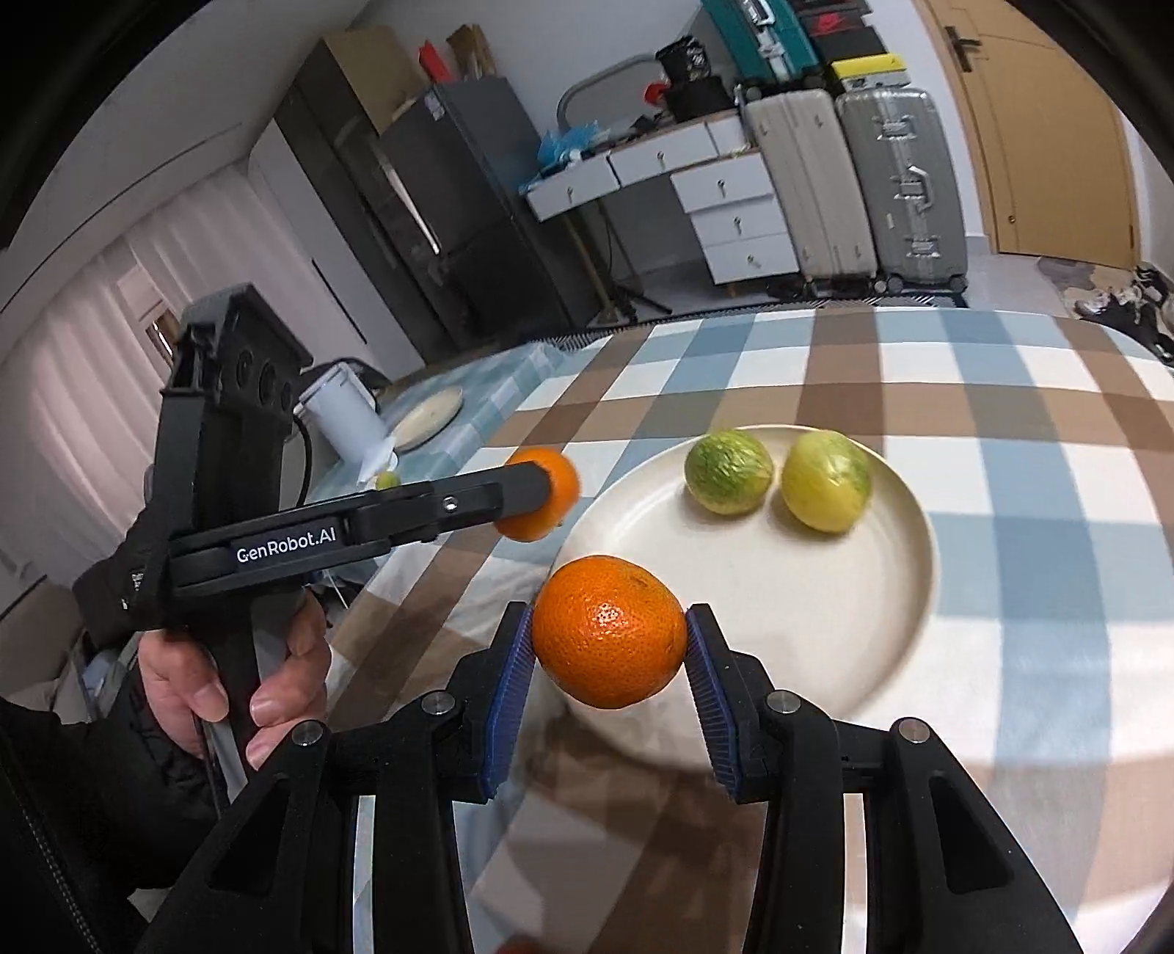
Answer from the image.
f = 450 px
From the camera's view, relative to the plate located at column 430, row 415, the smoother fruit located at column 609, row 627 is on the right.
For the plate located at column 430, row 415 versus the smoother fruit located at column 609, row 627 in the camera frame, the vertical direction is up.
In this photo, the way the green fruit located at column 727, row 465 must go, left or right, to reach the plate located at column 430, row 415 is left.
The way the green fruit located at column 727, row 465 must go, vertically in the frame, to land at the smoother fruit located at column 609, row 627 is down.
